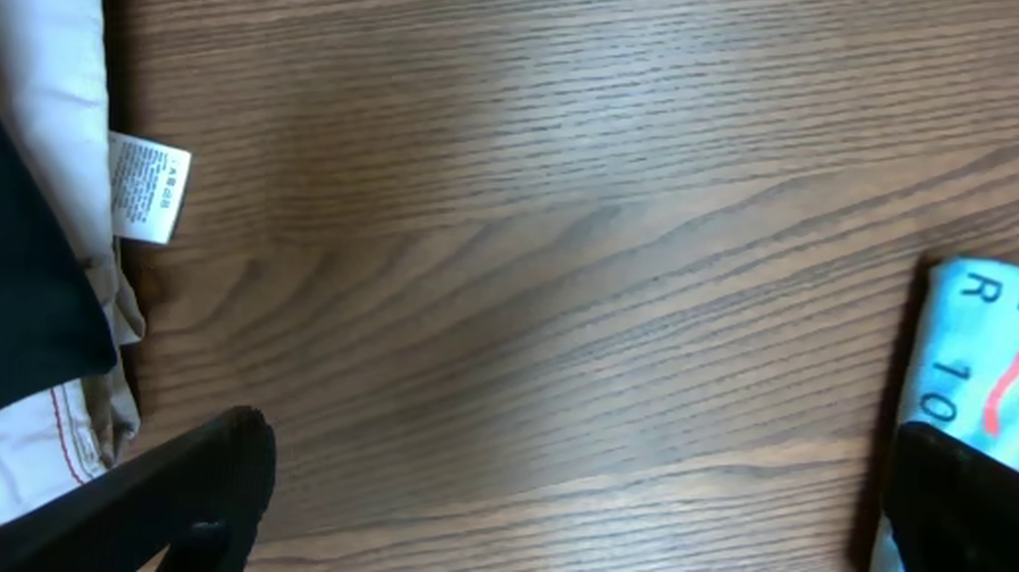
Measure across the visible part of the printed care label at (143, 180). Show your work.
Physical size ≈ 3.8 cm
Edges: (132, 240), (152, 141)
Size in pixels = sqrt((152 - 132)^2 + (240 - 141)^2) = 101 px
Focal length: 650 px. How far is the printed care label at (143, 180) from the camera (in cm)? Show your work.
Depth = focal length * physical size / size in pixels = 650 * 3.8 / 101 = 24.5 cm
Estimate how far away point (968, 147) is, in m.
0.28
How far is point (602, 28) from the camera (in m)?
0.26
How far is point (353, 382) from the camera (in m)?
0.27
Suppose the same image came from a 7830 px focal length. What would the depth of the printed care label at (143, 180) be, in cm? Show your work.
Depth = focal length * physical size / size in pixels = 7830 * 3.8 / 101 = 294.6 cm
